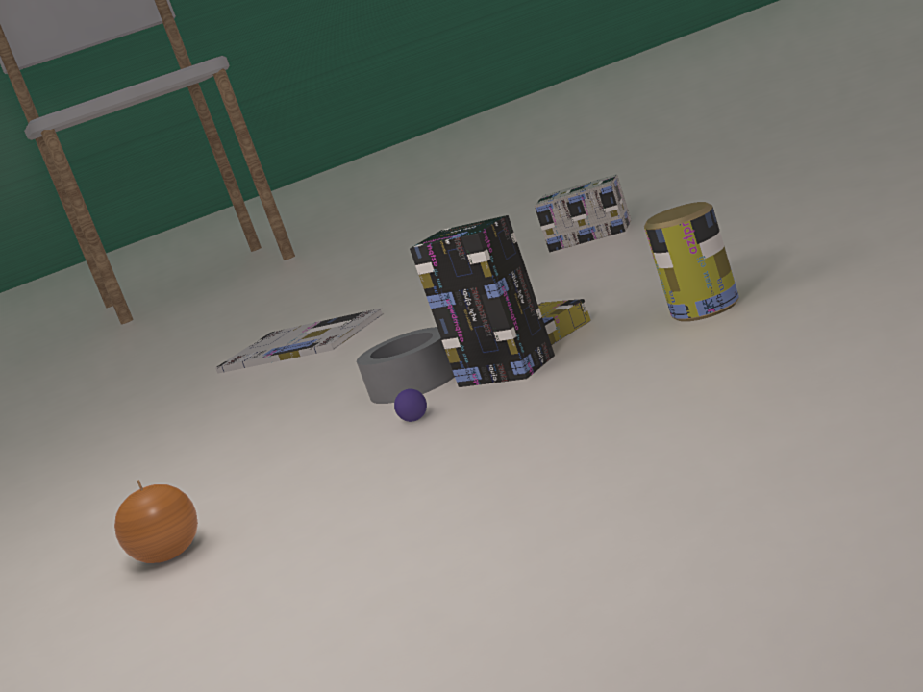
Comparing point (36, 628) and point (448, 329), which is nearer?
point (36, 628)

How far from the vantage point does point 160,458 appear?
1.521 meters

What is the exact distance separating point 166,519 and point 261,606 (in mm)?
188

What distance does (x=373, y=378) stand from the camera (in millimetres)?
1416

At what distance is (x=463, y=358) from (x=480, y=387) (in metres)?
0.036

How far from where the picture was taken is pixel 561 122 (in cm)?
365.2

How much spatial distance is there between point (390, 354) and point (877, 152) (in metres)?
0.814

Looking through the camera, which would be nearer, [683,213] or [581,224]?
[683,213]

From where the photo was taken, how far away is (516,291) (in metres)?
1.333

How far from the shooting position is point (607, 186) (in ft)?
6.124

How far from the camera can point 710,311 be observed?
4.319 ft

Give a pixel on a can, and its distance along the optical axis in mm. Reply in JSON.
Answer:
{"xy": [691, 261], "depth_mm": 1303}

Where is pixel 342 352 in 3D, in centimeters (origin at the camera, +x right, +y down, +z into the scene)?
(-16.3, 0.9, 174.3)

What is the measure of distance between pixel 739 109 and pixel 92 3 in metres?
1.518

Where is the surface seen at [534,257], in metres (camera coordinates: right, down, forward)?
(0.111, -0.135, 1.929)

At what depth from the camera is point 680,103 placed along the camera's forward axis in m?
3.147

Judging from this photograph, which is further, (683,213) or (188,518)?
(683,213)

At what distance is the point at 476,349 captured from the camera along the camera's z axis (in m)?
1.350
